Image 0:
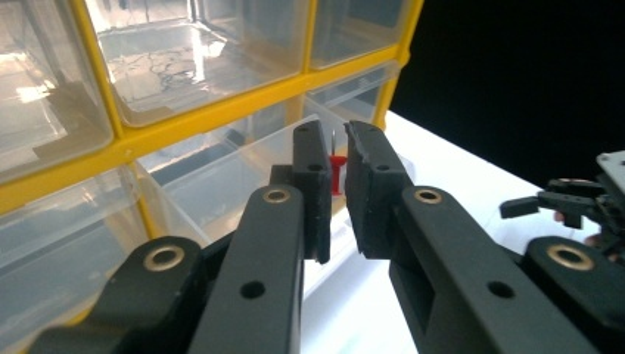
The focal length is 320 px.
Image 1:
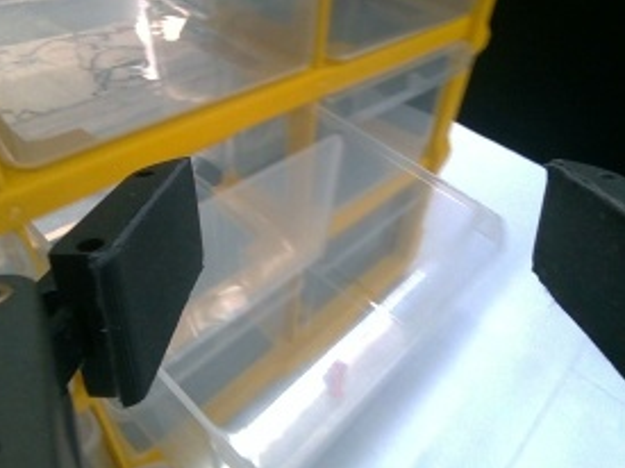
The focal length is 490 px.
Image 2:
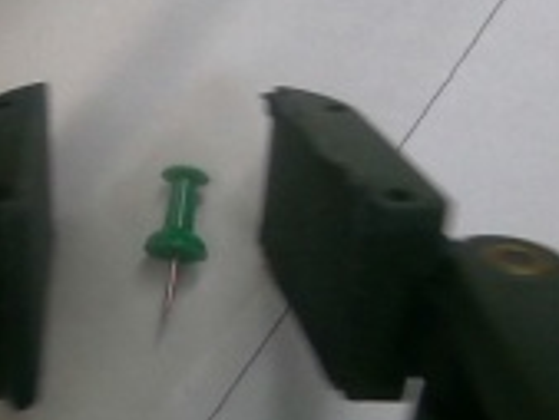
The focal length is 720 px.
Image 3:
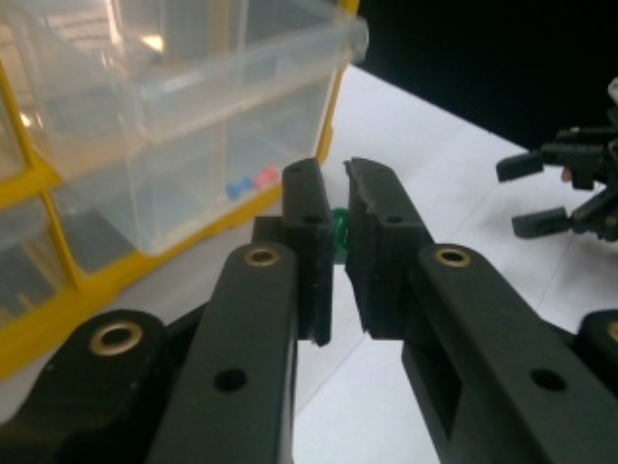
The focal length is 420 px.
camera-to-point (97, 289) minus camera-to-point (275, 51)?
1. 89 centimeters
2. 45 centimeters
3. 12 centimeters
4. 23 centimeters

3

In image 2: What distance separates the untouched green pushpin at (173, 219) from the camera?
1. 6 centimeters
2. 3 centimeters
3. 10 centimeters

3

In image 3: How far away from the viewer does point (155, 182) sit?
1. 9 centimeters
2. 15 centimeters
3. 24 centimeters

2

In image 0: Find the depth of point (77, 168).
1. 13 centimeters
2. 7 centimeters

1

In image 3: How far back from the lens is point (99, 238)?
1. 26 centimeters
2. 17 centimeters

1

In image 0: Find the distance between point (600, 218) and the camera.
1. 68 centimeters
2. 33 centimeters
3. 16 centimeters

2

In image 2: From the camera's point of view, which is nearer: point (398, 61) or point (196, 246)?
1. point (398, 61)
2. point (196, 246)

2

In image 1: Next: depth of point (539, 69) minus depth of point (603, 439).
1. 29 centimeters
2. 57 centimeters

2

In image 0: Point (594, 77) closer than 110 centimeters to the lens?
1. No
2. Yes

2

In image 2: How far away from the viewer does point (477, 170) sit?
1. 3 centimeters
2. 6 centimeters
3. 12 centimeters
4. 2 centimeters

3

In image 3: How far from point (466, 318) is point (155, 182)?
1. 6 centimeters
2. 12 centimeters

2

